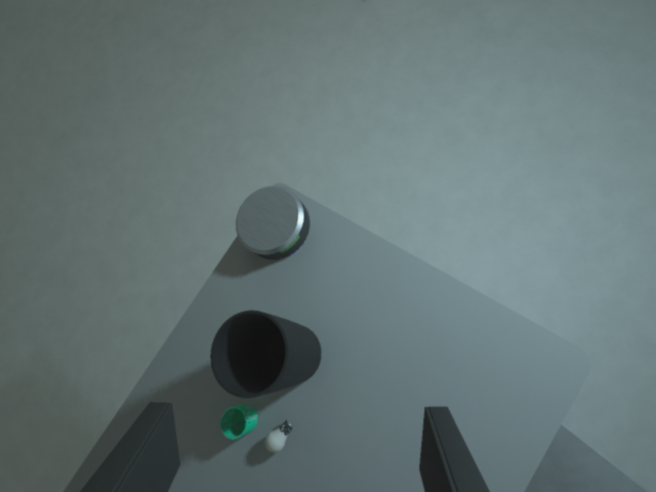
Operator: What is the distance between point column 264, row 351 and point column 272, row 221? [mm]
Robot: approximately 145 mm
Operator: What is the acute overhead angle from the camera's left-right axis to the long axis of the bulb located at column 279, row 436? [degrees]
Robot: approximately 48 degrees
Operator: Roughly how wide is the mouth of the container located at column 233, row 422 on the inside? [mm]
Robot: approximately 28 mm
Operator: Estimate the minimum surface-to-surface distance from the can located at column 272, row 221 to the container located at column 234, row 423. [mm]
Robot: approximately 164 mm
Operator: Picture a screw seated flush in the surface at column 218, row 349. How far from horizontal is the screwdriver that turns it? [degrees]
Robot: approximately 2 degrees
